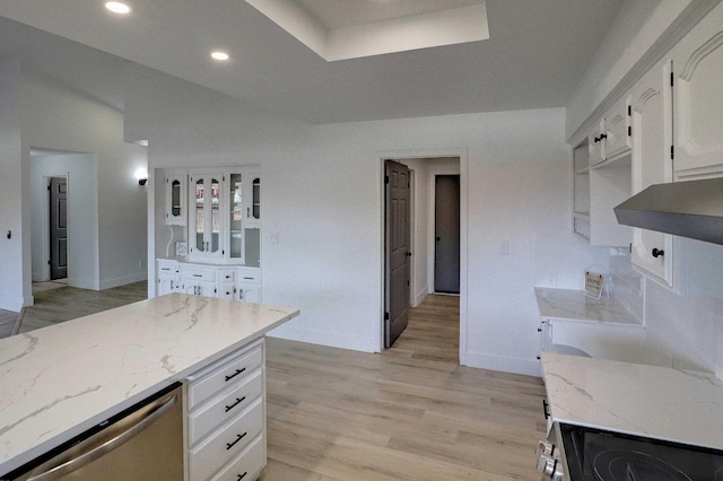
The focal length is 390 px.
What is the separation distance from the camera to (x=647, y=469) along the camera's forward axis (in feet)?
3.35

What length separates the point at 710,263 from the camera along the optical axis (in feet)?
3.85

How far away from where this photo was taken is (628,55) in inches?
63.7

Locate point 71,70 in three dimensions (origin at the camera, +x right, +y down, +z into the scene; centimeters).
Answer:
(-425, -250, 573)

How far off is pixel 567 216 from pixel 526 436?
1.87 m

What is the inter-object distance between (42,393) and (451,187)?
646cm

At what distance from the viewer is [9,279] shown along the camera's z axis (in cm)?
586

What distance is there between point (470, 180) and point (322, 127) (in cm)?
166

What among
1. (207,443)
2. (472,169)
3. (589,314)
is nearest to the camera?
(207,443)

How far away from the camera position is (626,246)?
2.43m

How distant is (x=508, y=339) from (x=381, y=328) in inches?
49.6

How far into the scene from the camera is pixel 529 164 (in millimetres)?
3525

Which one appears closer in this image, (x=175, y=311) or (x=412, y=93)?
(x=175, y=311)

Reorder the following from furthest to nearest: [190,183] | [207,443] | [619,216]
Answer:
[190,183] > [207,443] > [619,216]

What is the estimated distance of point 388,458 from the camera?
2.36 m

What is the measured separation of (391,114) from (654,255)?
8.98ft

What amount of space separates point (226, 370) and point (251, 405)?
0.32 meters

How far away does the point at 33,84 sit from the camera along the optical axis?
18.9 ft

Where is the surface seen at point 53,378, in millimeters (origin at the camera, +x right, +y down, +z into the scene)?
(-1061, 477, 1345)

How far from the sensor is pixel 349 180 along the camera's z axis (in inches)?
162

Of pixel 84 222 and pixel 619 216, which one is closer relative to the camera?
pixel 619 216

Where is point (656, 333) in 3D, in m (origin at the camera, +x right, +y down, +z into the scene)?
(1.64, 0.52, 2.17)

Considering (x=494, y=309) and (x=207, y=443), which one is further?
(x=494, y=309)
